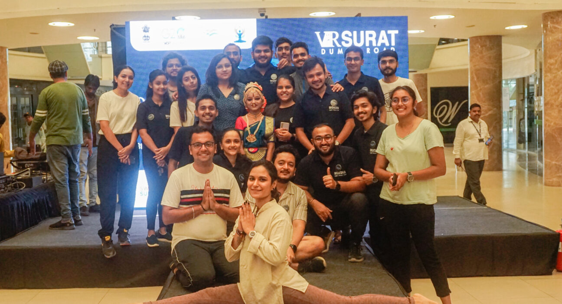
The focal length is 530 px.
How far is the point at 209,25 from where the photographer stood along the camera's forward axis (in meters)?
6.53

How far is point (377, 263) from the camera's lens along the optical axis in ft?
13.7

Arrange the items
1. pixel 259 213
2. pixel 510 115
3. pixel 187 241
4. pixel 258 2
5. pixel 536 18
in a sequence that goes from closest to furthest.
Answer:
pixel 259 213 → pixel 187 241 → pixel 258 2 → pixel 536 18 → pixel 510 115

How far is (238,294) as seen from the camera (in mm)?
3035

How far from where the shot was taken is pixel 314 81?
14.7ft

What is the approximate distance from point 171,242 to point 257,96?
1374 millimetres

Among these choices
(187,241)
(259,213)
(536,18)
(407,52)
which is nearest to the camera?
(259,213)

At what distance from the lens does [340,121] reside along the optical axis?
181 inches

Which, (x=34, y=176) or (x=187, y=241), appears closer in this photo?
(x=187, y=241)

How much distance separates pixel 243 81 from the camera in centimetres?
500

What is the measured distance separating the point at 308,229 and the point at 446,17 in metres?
6.58

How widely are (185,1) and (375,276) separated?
5662 mm

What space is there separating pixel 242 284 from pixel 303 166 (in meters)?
1.49

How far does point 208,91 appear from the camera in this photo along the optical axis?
4641 mm

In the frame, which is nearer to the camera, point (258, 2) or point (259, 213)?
point (259, 213)

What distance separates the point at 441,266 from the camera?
354 centimetres

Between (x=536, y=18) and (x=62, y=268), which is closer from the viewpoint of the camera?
(x=62, y=268)

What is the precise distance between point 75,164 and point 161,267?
1.55m

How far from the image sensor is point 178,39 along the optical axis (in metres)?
6.53

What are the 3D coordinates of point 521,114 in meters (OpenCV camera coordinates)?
(8.26, -1.31, 18.20)

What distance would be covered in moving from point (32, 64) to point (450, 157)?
13349 millimetres

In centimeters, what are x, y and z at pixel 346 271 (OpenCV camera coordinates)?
(50, 91, 403)

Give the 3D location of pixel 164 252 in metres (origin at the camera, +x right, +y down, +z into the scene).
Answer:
(-1.03, 0.88, 4.66)
